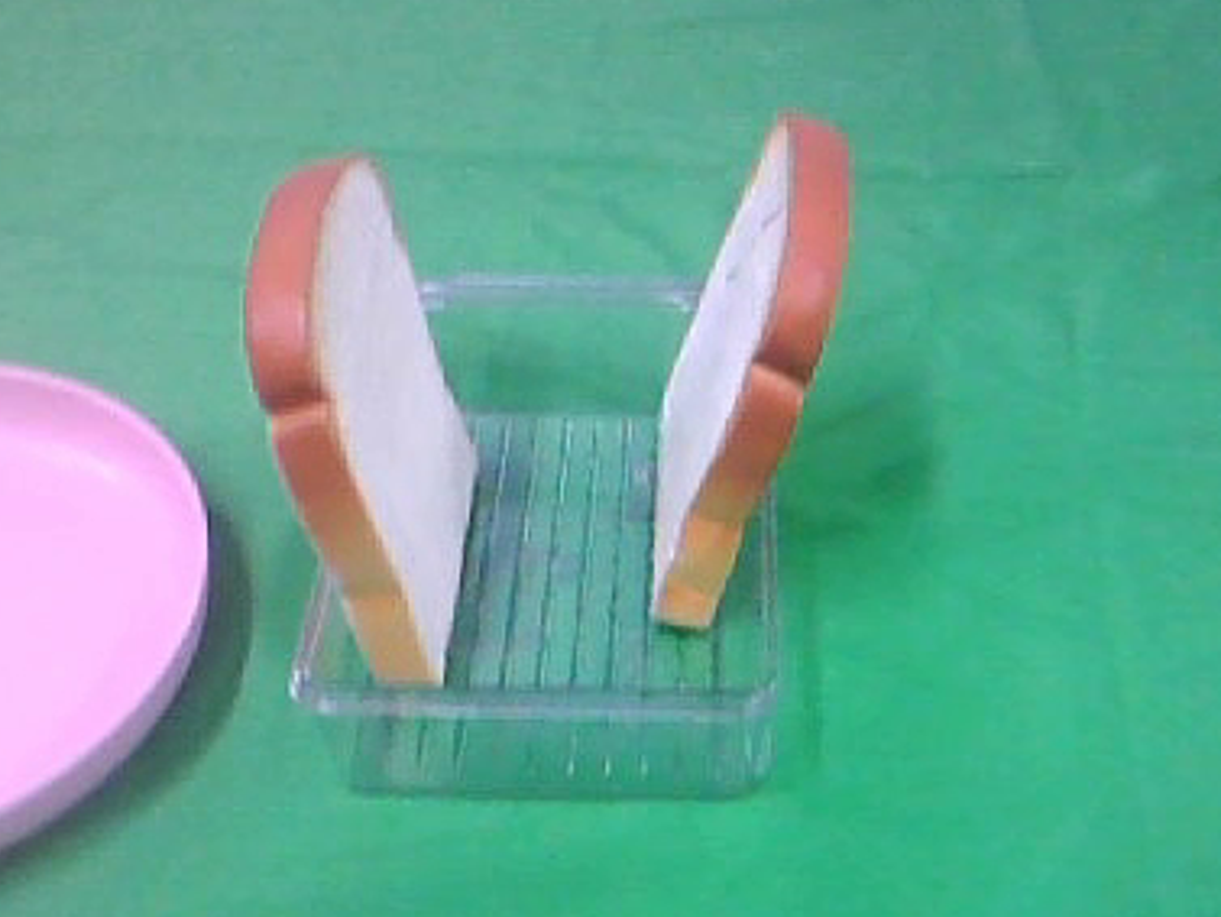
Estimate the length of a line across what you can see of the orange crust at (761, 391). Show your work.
Physical size ≈ 15.1 cm
Edge pixels: (703, 628), (827, 124)
Size in the image = √((827 - 703)² + (628 - 124)²) = 519 px
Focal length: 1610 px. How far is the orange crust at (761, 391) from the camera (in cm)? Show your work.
Depth = focal length × physical size / size in the image = 1610 × 15.1 / 519 = 46.8 cm
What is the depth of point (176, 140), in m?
0.712
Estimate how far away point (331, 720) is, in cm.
45.5
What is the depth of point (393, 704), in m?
0.438
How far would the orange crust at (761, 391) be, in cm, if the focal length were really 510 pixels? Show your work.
Depth = focal length × physical size / size in the image = 510 × 15.1 / 519 = 14.8 cm
